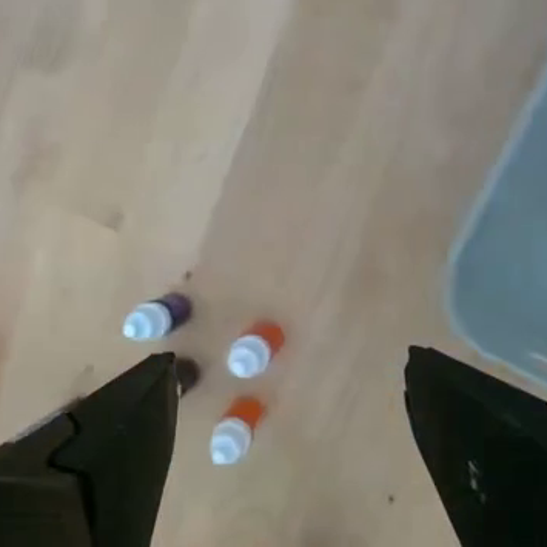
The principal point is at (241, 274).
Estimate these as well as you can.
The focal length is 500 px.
The small orange bottle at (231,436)'s position minus the fingertip position, in camera axes x right, y down, z forward, units of inches: what is it? (-0.6, 2.2, 4.7)
Relative to the gripper's fingertips, what are the x, y and z of the orange-bodied vial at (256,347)? Camera axes x right, y down, z forward; units inches. (-0.1, 0.6, 4.7)
